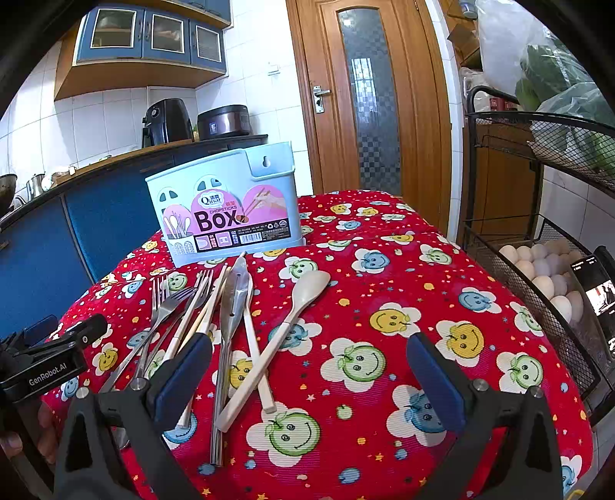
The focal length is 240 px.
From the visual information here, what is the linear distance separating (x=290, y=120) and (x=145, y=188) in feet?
3.29

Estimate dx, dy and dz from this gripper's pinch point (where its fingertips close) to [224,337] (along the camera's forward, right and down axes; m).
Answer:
(0.032, -0.063, 0.015)

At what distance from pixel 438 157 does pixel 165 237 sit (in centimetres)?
140.3

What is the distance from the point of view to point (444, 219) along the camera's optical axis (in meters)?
1.28

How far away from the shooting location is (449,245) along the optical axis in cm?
24.5

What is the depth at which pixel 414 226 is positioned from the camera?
31.7 cm

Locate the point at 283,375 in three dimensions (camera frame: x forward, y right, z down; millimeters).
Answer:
(136, -16, 68)

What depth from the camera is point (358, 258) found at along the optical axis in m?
0.24

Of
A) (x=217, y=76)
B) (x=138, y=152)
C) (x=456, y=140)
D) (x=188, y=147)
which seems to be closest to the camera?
(x=138, y=152)

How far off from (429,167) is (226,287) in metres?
1.38

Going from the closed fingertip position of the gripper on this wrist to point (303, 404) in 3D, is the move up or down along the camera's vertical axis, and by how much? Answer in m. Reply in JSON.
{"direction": "down", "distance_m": 0.040}

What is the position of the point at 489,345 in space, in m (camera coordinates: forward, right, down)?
(0.118, 0.123, 0.053)

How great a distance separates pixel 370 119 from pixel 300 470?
1468 millimetres

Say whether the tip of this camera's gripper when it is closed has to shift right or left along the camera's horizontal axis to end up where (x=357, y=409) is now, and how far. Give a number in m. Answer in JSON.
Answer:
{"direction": "right", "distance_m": 0.025}

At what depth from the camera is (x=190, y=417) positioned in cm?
11.1

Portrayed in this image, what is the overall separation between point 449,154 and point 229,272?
1405 mm

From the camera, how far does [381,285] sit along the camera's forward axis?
20.0 cm

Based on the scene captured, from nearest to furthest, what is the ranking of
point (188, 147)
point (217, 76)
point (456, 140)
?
point (188, 147) < point (456, 140) < point (217, 76)

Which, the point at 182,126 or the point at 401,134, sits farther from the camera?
the point at 401,134

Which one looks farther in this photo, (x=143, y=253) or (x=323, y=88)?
(x=323, y=88)

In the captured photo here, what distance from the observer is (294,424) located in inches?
4.16

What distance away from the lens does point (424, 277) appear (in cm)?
19.6

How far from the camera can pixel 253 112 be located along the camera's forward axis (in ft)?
4.17

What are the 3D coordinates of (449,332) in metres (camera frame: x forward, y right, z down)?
(0.137, 0.098, 0.044)

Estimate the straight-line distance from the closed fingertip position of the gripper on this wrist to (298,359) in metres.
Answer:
0.03

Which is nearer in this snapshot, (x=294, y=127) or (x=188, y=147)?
(x=188, y=147)

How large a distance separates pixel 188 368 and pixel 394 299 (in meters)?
0.15
